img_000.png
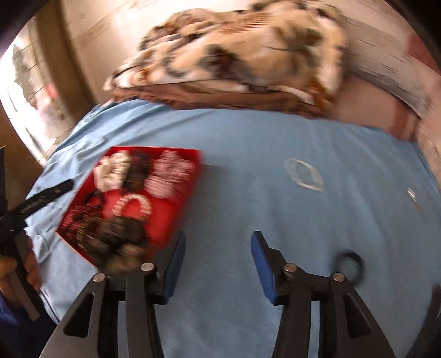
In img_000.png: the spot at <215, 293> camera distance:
17.5 centimetres.
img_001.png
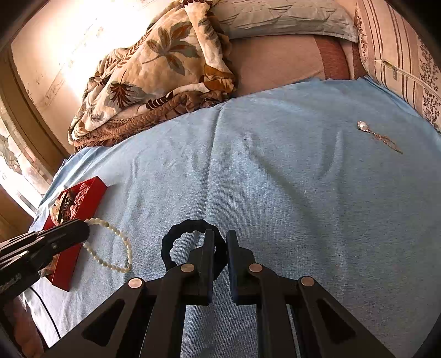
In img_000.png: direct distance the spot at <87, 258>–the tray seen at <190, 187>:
19.8 centimetres.
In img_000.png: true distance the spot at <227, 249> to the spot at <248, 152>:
18.2 centimetres.
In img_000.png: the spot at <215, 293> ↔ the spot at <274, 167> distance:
21.8 centimetres.
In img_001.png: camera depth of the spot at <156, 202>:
22.0 centimetres.
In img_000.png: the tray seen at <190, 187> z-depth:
26.1 centimetres.
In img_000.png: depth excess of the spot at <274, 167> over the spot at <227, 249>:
7.1 centimetres.
